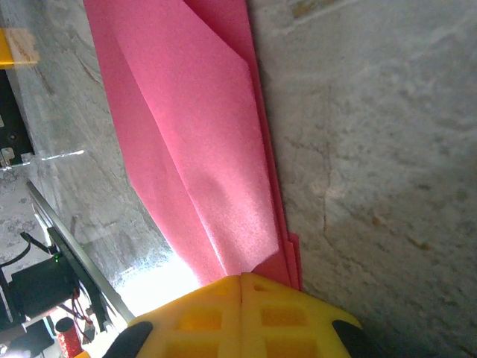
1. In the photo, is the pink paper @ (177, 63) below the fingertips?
No
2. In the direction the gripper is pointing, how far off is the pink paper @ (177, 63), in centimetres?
1.8 centimetres
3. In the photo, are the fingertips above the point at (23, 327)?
Yes
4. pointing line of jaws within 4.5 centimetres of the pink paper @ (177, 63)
No
